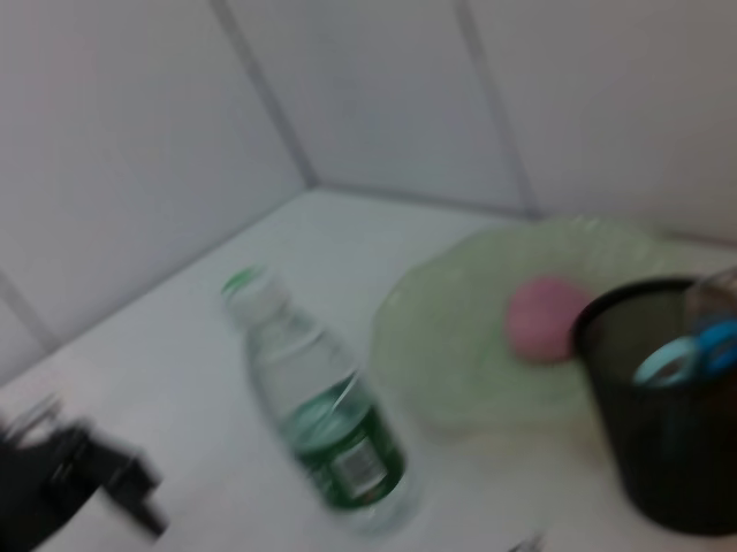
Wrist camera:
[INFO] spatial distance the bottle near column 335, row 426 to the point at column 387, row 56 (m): 0.443
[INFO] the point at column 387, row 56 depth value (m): 0.698
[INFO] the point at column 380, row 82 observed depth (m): 0.731
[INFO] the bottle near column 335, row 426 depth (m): 0.374
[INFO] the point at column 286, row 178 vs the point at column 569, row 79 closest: point at column 569, row 79
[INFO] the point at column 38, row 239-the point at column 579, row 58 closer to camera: point at column 579, row 58
